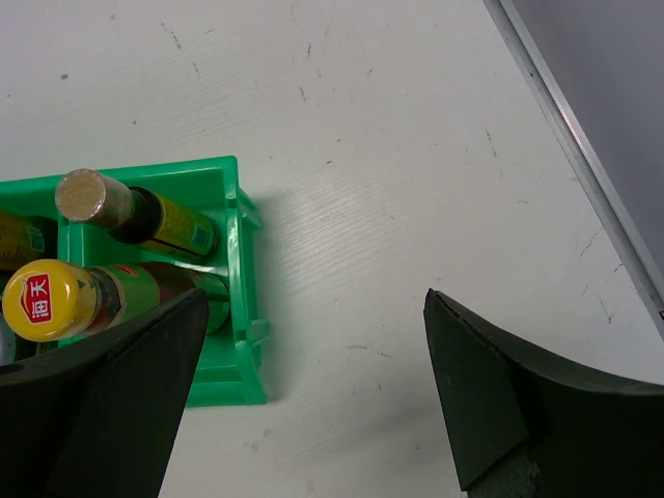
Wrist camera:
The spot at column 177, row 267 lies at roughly 266 mm from the camera.
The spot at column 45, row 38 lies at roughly 387 mm from the camera.
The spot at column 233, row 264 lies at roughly 272 mm from the camera.
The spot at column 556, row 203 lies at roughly 343 mm from the camera.
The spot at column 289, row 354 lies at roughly 340 mm from the camera.
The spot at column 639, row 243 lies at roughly 354 mm from the camera.
